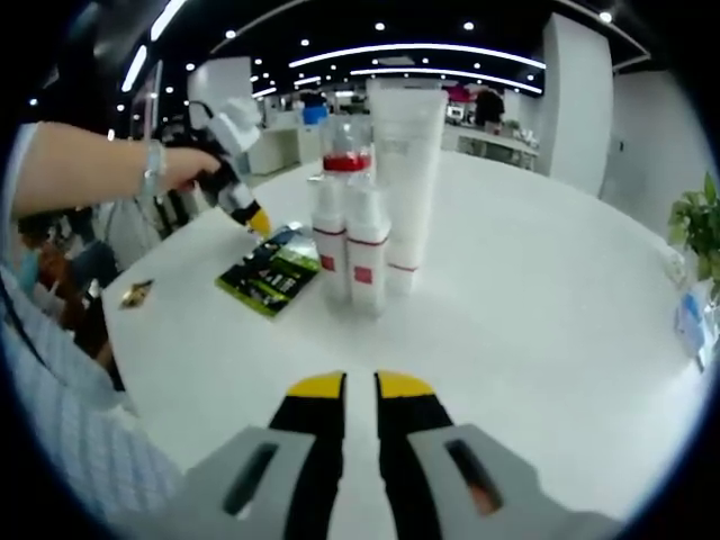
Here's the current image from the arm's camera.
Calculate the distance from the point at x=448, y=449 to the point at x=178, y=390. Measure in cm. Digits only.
23
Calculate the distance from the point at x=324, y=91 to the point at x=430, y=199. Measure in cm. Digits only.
600
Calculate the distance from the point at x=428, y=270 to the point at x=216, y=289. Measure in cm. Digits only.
26
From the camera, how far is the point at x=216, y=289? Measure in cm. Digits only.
26
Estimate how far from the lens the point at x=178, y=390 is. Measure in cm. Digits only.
15
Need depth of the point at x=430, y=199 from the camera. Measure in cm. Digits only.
18
